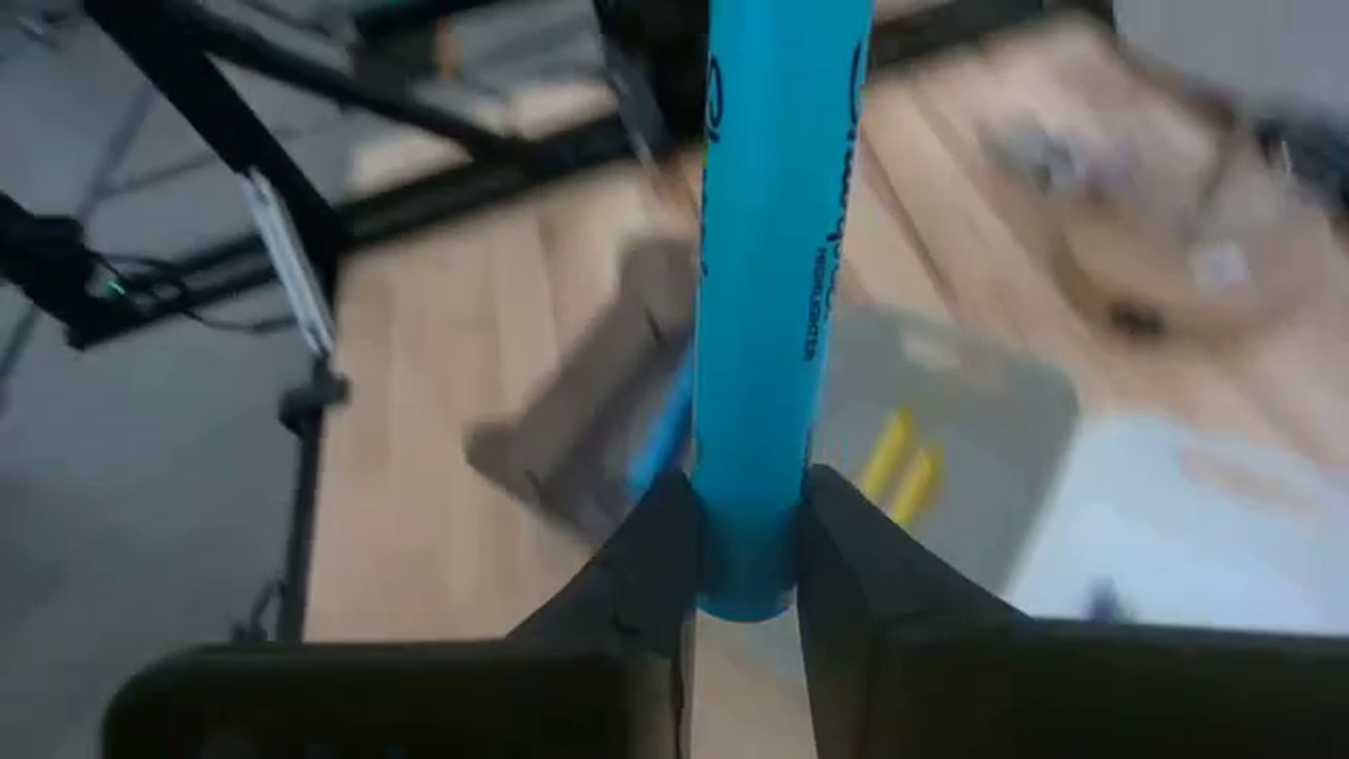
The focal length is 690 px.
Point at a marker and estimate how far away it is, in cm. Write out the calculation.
Pixel: (772, 232)
Edges: (699, 304), (829, 312)
Apparent span = √((829 − 699)² + (312 − 304)²) = 130 px
Physical span ≈ 1.6 cm
Depth = focal length × physical span / apparent span = 690 × 1.6 / 130 = 8.5 cm
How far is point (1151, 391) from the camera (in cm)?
40.3
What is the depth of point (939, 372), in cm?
39.1
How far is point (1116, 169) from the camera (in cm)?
44.7
